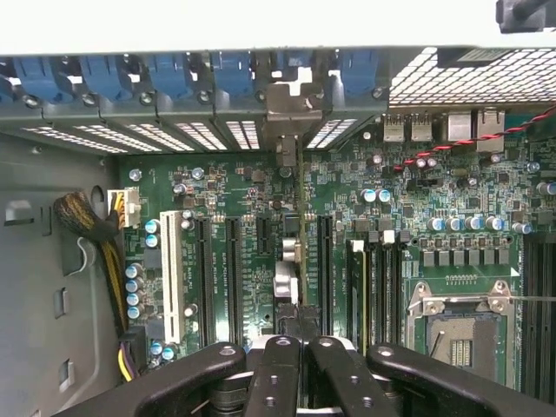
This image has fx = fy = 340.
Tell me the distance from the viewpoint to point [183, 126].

140 mm

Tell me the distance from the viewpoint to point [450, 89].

168 mm

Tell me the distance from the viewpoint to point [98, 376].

206 mm

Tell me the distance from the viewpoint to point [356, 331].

233 mm

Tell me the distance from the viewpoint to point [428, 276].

234 mm

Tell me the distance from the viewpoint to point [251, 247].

231 mm

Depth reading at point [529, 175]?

233 mm

